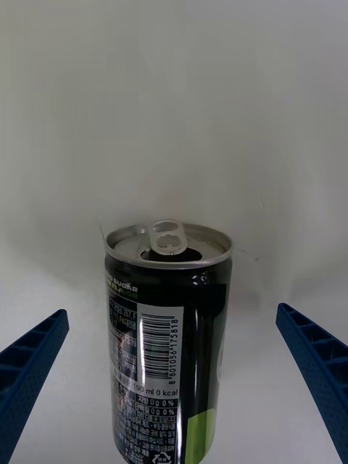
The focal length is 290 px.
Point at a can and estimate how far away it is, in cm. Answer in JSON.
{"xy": [171, 341], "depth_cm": 9.9}
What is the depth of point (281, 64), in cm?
11.4
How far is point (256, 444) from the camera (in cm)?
17.5
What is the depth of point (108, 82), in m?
0.126
